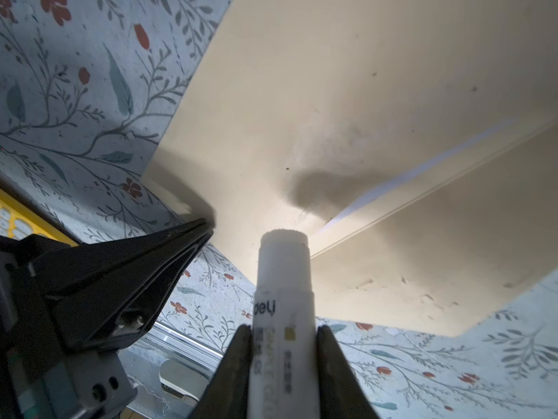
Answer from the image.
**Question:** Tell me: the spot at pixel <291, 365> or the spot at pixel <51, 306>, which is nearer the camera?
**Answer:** The spot at pixel <291, 365> is closer.

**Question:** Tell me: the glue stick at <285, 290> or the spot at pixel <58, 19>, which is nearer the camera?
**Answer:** The glue stick at <285, 290> is closer.

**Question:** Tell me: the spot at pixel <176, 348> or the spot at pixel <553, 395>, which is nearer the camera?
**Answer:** The spot at pixel <553, 395> is closer.

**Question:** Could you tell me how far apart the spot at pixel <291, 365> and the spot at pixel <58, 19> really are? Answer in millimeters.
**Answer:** roughly 181 millimeters

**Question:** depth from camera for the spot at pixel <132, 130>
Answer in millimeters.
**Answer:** Depth: 140 millimeters.

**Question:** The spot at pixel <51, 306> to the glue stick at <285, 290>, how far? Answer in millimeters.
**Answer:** They're about 111 millimeters apart.

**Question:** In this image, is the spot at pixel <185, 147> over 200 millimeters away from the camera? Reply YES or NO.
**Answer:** NO.

